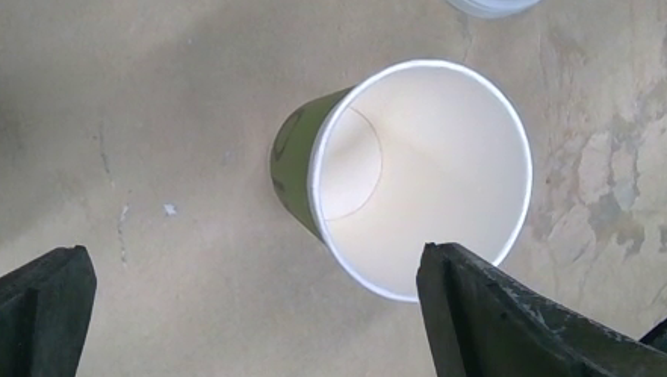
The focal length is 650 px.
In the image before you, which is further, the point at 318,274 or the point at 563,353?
the point at 318,274

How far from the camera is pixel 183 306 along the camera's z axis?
0.322 meters

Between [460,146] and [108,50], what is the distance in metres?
0.167

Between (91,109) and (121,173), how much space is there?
33 millimetres

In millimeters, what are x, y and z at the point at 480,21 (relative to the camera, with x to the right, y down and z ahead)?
(81, -93, 364)

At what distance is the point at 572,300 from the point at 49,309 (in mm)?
353

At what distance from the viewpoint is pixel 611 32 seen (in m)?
0.397

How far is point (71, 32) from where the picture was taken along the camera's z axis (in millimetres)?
288

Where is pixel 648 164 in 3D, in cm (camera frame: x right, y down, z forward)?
(19.6, -1.6, 41.8)

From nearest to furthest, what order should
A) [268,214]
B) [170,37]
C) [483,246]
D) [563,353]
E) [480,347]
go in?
[563,353] < [480,347] < [483,246] < [170,37] < [268,214]

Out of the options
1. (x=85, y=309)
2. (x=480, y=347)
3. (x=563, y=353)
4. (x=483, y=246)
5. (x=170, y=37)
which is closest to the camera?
(x=563, y=353)

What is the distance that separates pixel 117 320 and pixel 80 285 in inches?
7.27

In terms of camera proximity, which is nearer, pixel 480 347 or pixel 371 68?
pixel 480 347

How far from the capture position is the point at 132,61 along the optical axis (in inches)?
11.78

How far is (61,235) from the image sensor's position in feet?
0.975

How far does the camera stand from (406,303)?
1.203 feet

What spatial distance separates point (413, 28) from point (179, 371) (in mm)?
216

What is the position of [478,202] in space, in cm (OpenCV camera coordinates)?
(6.0, 0.5, 27.5)

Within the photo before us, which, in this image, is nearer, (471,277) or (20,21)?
(471,277)

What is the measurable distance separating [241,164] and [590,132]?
8.48 inches

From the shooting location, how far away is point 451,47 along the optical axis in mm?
359

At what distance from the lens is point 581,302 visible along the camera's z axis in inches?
16.16

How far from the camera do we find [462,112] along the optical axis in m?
0.266
